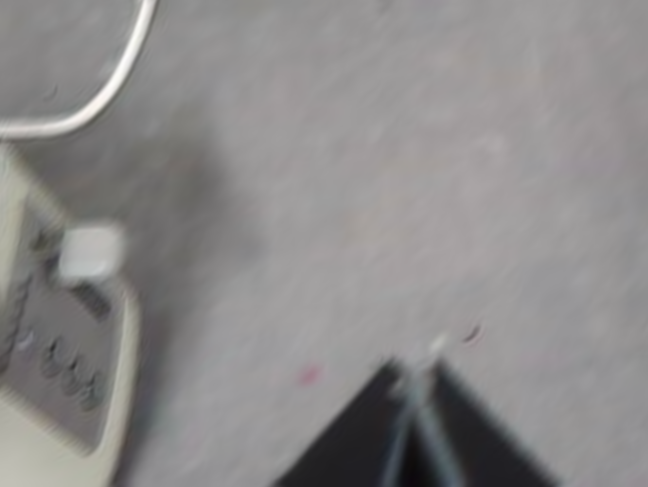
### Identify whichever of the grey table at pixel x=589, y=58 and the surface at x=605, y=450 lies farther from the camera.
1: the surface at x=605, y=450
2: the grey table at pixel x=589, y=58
2

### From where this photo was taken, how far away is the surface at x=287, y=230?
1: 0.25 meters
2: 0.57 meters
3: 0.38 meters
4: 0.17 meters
2

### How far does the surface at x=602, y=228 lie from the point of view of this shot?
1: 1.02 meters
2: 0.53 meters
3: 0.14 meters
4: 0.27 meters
2

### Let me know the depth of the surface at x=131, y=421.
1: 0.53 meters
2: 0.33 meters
1

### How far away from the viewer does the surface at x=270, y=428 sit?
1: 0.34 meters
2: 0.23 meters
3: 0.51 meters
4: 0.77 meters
3

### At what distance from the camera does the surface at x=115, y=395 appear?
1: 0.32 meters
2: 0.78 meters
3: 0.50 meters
3

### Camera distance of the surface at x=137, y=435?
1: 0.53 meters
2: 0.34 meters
1

